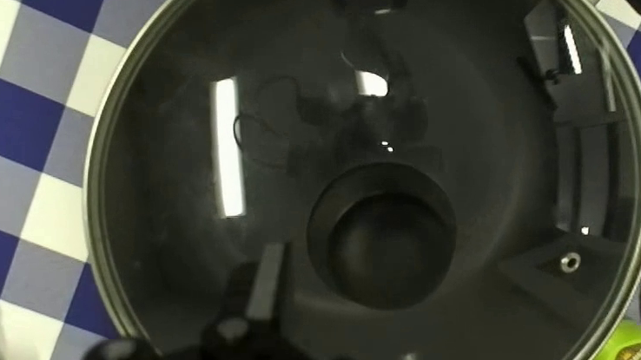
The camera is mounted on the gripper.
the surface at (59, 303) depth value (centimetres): 40.5
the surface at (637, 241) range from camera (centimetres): 27.8
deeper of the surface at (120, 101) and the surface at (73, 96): surface at (73, 96)
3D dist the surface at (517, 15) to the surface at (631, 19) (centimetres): 12.3
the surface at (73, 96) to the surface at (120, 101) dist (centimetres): 12.1
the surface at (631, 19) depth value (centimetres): 36.7
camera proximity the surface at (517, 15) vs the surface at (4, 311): surface at (517, 15)
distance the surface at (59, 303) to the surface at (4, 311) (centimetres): 3.4
